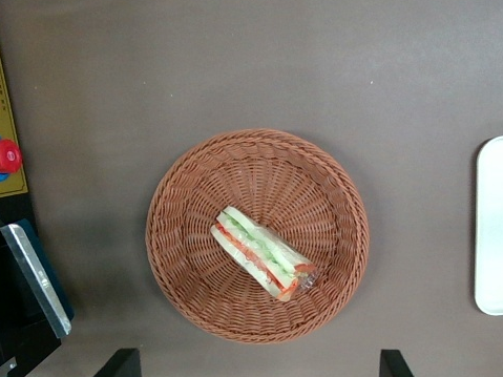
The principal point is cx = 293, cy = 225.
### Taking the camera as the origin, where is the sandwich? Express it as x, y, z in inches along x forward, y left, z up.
(19.7, 1.5, -1.4)

